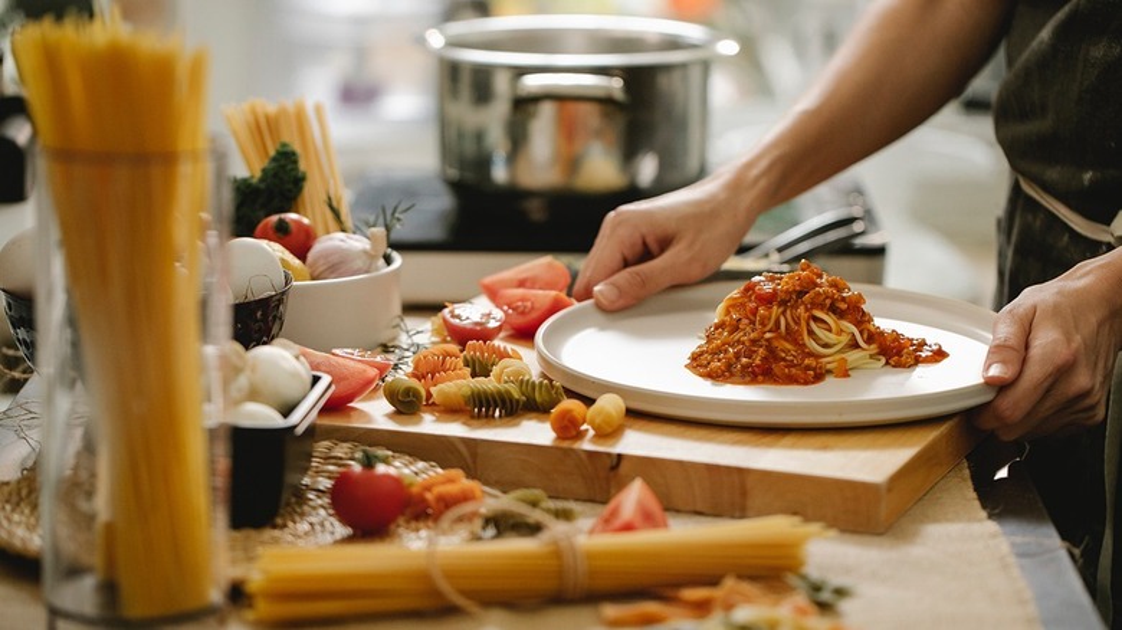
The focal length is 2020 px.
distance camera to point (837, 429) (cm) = 113.9
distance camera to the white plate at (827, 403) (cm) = 112.5
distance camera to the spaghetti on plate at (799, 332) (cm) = 118.7
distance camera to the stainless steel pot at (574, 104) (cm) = 156.6
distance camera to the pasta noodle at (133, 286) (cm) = 90.5
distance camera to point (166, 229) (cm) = 90.7
